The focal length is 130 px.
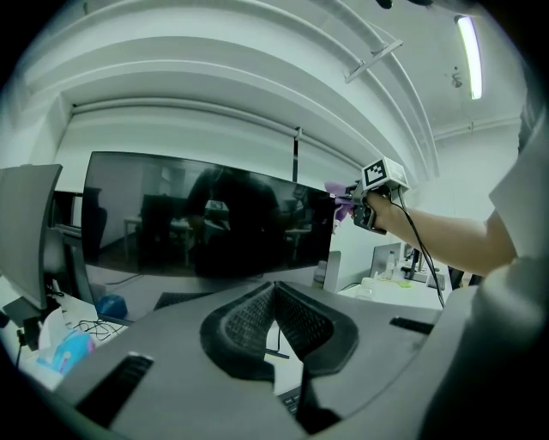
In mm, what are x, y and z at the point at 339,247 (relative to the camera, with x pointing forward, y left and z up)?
(1010, -542, -249)

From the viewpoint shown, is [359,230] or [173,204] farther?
[359,230]

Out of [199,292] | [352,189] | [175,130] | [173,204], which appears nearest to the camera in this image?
[173,204]

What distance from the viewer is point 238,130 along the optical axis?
0.683 meters

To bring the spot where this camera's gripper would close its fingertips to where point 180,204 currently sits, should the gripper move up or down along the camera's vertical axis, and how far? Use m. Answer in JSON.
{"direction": "up", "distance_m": 0.078}

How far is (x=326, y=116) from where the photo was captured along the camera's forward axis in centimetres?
70.3

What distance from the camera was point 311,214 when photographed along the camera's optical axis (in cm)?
34.2

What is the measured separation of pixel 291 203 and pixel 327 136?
2.898 feet

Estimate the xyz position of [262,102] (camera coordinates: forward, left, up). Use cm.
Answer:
(61.1, 7.4, 68.0)

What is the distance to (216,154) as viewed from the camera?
636mm

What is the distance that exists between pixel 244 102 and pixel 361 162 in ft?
3.956

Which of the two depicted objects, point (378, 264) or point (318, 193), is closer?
point (318, 193)

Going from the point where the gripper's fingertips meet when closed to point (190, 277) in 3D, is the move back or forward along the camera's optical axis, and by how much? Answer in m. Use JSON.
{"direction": "forward", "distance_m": 0.104}

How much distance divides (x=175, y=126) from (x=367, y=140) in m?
1.581

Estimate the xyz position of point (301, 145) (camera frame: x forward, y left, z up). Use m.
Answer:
(0.874, -0.198, 0.536)

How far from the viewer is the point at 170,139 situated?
0.523 m

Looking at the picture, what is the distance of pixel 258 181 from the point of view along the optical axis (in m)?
0.272

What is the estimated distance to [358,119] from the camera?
0.813m

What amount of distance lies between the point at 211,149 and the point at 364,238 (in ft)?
5.007

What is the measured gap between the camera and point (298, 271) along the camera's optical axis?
0.330 metres

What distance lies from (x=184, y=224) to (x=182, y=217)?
13 millimetres

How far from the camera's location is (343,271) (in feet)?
3.398

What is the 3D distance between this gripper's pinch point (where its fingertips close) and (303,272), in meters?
0.258

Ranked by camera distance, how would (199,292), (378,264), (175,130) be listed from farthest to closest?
(378,264) > (175,130) > (199,292)

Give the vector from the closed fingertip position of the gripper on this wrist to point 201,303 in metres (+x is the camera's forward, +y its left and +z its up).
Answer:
(-0.045, 0.053, 0.001)

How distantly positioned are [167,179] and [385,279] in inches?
51.92

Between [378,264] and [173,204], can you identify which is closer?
[173,204]
